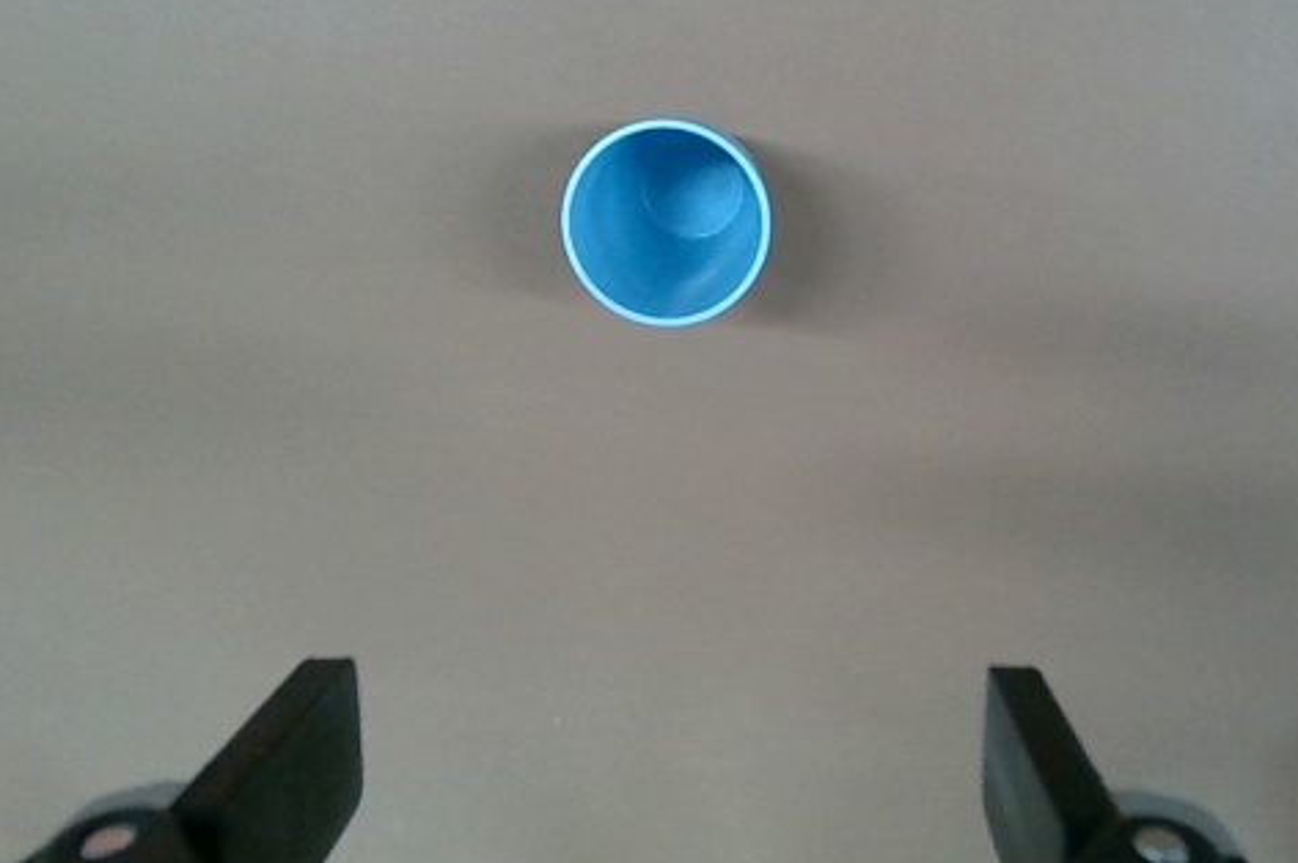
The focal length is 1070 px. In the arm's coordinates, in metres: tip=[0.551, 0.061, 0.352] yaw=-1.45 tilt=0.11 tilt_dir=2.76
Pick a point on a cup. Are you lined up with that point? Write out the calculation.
Cup: pixel (669, 202)
Going straight down, the gripper lands at: (762, 269)
Gap right in the image ≈ -0.043 m
Gap up in the image ≈ 0.033 m
Image right, in the arm's axes = (cos(yaw), sin(yaw)) = (cos(-1.45), sin(-1.45)) = (0.121, -0.993)
Image up, in the arm's axes = (-sin(yaw), cos(yaw)) = (0.993, 0.121)
Move = gap right * image right + gap up * image up = -0.043 * (0.121, -0.993) + 0.033 * (0.993, 0.121) = (0.028, 0.047) m
Target = tip + move = (0.551, 0.061) + (0.028, 0.047) = (0.579, 0.108) m
Distance to move = sqrt(0.028^2 + 0.047^2) = 0.055 m
Lined up (within 0.02 m)? 0.055 >= 0.02, so no
